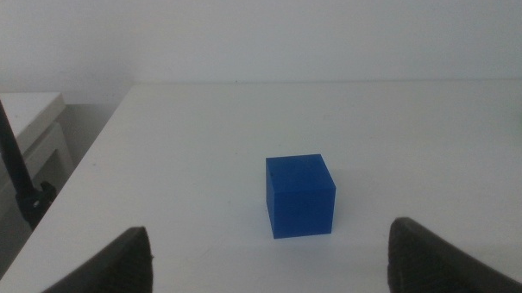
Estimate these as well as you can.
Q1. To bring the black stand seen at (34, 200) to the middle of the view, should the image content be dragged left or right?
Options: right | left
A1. right

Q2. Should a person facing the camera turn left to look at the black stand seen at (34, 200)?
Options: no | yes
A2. no

